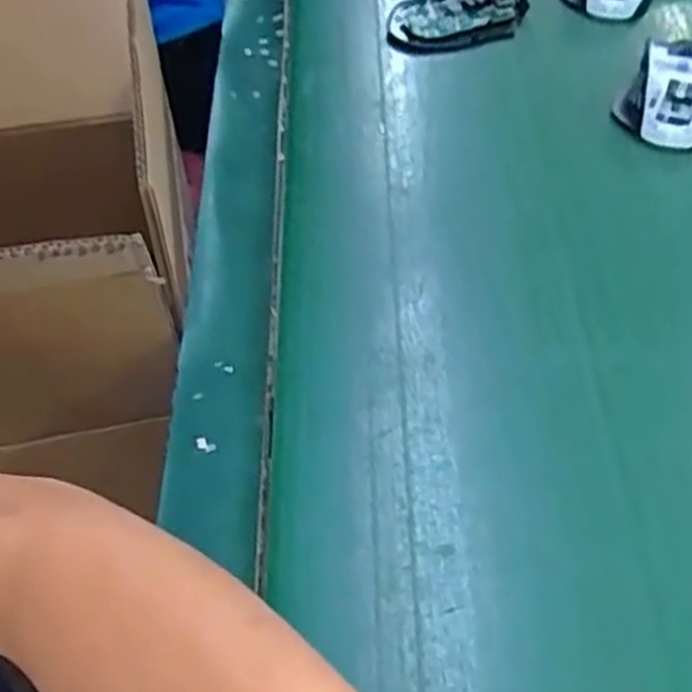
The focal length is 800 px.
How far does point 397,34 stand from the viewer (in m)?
0.674

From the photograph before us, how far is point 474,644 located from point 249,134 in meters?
0.384

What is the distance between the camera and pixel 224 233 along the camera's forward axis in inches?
20.14

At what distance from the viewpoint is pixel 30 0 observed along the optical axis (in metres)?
0.905

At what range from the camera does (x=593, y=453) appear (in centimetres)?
42.1

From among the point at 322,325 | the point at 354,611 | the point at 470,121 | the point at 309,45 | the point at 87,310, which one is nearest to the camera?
the point at 354,611

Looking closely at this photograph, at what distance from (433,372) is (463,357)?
0.021m

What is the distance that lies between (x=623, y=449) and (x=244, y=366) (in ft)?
0.692

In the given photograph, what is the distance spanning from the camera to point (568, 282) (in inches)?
19.23

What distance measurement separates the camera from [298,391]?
442 millimetres

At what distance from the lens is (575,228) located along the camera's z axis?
525mm

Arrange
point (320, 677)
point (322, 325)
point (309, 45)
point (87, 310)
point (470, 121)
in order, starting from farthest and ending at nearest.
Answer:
1. point (309, 45)
2. point (470, 121)
3. point (322, 325)
4. point (87, 310)
5. point (320, 677)

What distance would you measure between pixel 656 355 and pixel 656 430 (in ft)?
0.163

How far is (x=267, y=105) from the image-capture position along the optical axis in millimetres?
609

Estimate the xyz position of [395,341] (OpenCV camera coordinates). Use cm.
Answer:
(2.9, 0.0, 45.7)

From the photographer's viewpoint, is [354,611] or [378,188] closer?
[354,611]

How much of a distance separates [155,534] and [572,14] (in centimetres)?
58.9

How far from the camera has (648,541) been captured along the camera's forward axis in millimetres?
399

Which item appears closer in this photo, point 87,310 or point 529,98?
point 87,310

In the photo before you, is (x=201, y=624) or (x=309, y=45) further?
(x=309, y=45)

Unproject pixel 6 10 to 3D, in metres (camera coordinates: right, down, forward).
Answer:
(-0.363, -0.353, 0.932)

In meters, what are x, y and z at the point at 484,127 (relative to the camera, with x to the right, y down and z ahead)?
(0.101, -0.153, 0.598)

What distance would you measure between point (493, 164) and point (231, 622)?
38.2cm
